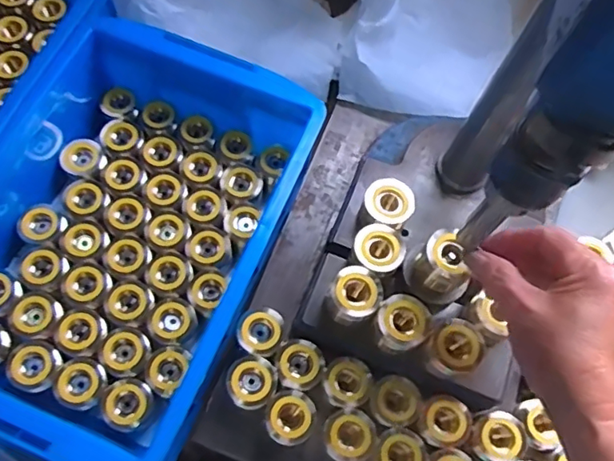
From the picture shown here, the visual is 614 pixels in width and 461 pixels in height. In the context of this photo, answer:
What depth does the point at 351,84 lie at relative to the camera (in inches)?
22.77

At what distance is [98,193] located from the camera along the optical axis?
1.647ft

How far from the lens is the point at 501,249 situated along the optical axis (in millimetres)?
370

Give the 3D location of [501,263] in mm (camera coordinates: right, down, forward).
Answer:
(124, 22, 355)

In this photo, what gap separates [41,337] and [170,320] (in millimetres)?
108

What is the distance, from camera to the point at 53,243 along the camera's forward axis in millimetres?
481

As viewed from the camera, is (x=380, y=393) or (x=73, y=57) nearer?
(x=380, y=393)

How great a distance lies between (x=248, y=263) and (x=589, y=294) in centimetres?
22.8

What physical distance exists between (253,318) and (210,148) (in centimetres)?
18.8

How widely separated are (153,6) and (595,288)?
478 mm

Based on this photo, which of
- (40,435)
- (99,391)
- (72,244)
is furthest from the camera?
(72,244)

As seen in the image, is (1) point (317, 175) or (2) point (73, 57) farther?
(1) point (317, 175)

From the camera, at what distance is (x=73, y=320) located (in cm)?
45.1

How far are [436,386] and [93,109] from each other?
1.390 feet

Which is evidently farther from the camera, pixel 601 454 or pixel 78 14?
pixel 78 14

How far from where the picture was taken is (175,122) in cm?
54.7

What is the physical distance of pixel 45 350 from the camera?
440 millimetres

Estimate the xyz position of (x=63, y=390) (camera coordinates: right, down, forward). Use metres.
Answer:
(-0.195, 0.128, 0.420)

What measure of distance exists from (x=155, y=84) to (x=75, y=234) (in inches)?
7.09

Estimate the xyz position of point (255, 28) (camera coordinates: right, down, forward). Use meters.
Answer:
(-0.059, -0.224, 0.619)

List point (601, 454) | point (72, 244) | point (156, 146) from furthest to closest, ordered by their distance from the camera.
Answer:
point (156, 146) → point (72, 244) → point (601, 454)

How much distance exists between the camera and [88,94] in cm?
53.5

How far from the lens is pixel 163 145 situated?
52.9 centimetres
